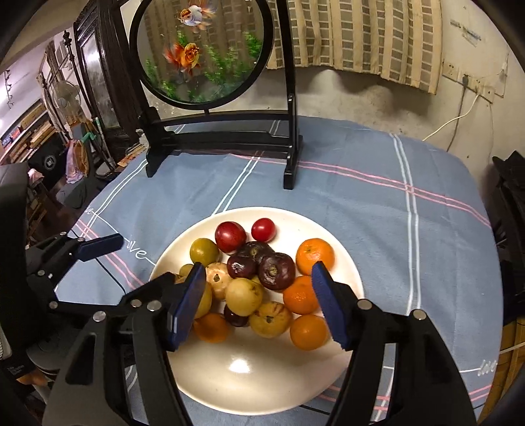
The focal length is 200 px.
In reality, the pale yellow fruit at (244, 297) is 3.6 centimeters wide.
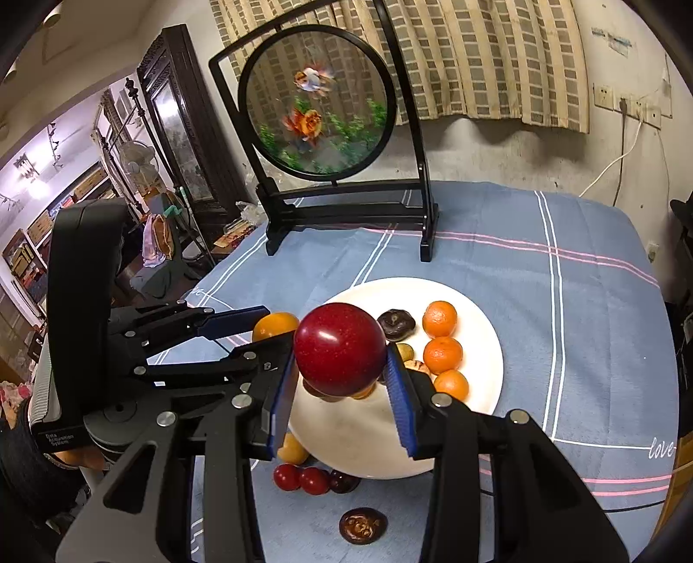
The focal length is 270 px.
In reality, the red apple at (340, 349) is 3.7 centimeters wide.
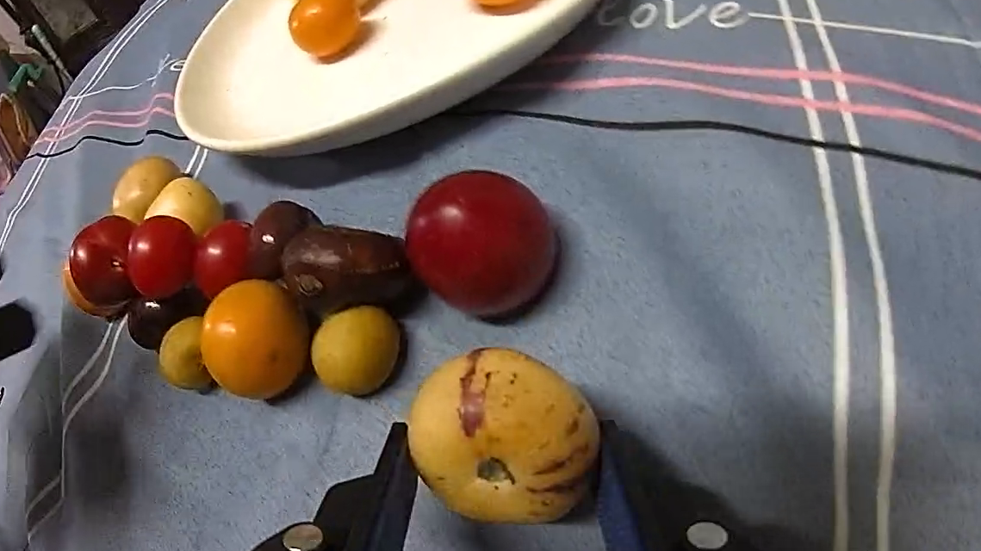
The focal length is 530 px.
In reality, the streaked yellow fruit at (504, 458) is 4.1 centimeters wide.
